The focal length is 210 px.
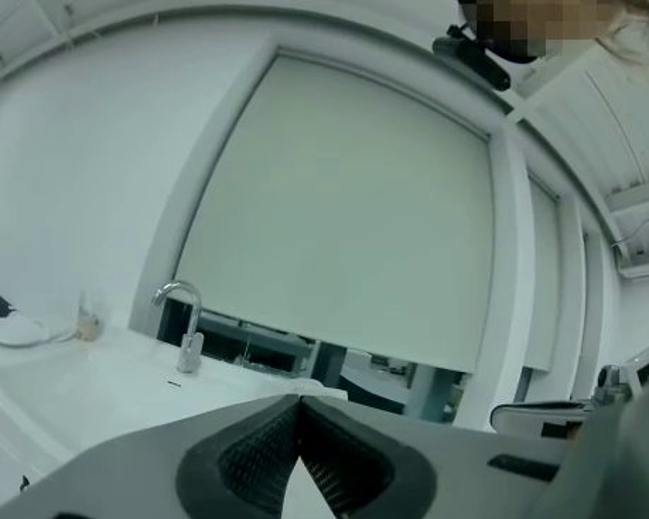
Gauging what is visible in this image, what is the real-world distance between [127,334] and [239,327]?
826 mm

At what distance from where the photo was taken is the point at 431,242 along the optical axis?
1.000 meters

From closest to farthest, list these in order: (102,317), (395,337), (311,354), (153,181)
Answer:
(102,317) → (153,181) → (395,337) → (311,354)

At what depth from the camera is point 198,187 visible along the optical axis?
30.89 inches

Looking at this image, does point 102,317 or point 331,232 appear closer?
point 102,317

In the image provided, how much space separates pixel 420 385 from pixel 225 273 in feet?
4.645

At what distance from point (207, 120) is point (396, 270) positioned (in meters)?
0.989

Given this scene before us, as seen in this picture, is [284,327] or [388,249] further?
[388,249]

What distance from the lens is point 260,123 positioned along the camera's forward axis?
0.929 m

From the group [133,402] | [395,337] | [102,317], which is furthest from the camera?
[395,337]

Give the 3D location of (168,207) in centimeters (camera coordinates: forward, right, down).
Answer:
(62.4, -53.0, -20.1)

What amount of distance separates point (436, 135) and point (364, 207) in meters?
0.768

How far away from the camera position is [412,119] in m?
1.156

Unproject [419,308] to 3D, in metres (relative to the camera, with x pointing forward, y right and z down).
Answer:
(0.917, 0.433, 0.214)

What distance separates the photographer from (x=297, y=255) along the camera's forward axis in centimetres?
84.0

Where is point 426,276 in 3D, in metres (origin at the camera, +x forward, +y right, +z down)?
(0.956, 0.474, 0.069)

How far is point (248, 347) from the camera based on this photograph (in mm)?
1201

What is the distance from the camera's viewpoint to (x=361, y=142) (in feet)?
3.361

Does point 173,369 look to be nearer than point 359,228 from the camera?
Yes

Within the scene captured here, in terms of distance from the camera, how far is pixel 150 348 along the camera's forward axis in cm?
47.4

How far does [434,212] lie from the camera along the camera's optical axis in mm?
1039

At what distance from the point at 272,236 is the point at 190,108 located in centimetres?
64.9

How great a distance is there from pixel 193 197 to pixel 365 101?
1057 millimetres
